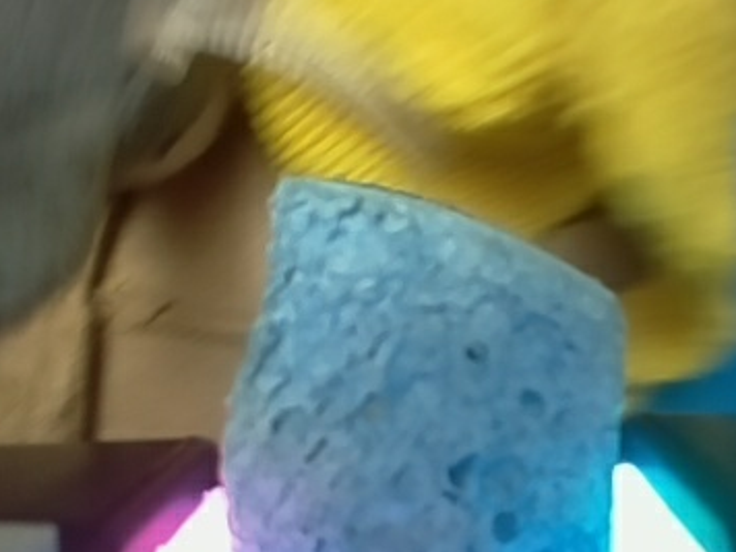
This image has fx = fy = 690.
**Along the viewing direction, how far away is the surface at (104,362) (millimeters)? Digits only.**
110

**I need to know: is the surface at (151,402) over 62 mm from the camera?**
Yes

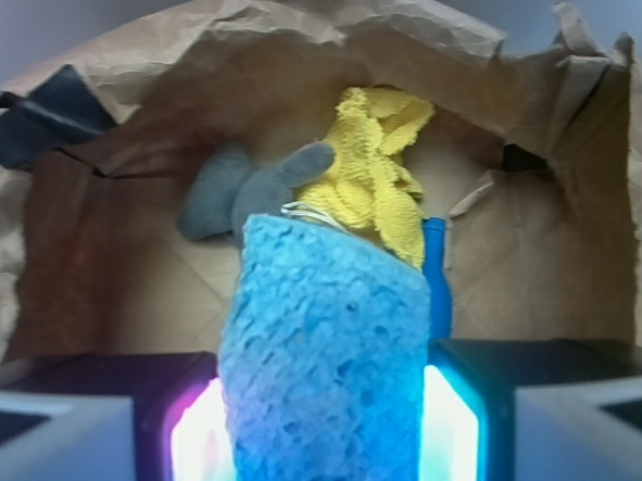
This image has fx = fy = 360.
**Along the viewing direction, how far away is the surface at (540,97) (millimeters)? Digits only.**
125

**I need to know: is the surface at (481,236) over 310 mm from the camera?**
No

